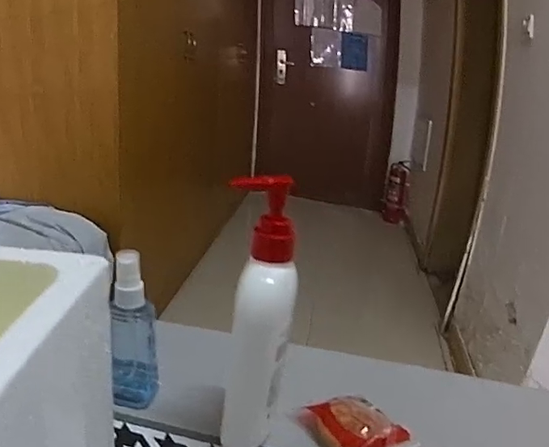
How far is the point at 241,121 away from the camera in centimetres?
326.3

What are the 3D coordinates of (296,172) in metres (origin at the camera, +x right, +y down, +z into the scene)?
(0.180, -0.401, 3.885)

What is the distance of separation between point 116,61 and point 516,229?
1345 mm

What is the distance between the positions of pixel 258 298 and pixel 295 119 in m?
3.573

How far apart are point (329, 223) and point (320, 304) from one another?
3.973 feet

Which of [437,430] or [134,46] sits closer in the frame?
[437,430]

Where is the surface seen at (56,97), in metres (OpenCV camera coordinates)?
(-0.607, -0.391, 1.324)

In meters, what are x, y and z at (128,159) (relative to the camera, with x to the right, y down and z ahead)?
(-0.423, -0.197, 1.433)

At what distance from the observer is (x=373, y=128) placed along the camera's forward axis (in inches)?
146.24

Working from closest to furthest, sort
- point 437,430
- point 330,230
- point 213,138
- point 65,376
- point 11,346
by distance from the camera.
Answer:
point 11,346, point 65,376, point 437,430, point 213,138, point 330,230

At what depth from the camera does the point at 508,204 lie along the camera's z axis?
1663 millimetres

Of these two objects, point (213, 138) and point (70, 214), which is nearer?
point (70, 214)

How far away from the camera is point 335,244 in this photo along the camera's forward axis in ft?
9.964

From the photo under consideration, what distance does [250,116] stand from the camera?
3.614m

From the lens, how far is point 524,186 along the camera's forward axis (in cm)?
153.1

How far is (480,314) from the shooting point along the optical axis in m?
1.762

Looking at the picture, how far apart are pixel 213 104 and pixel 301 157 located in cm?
149.5

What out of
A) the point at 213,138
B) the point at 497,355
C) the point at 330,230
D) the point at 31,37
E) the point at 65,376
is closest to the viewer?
the point at 65,376

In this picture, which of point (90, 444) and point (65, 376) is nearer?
point (65, 376)

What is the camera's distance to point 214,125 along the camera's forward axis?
2519 mm

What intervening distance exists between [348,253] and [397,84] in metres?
1.469

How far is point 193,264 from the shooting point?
238.6 cm

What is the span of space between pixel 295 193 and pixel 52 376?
377.7cm
